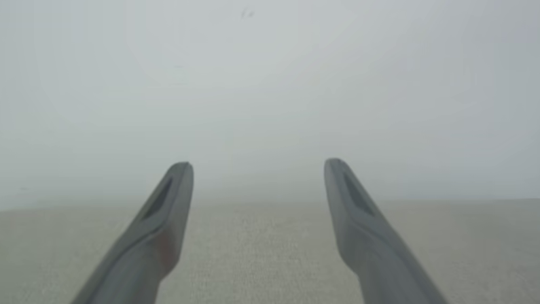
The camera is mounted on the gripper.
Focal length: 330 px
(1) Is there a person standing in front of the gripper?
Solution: No, nobody is there.
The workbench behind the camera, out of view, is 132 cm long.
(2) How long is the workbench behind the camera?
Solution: The workbench is 132 cm long.
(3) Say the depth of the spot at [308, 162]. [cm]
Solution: 66.8 cm
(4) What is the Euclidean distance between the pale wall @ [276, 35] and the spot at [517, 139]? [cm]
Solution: 61.1 cm
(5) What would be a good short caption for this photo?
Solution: Gripper facing a hazy, empty scene
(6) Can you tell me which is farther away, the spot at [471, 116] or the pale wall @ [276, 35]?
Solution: the spot at [471, 116]
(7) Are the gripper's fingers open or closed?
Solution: The gripper's fingers are open.
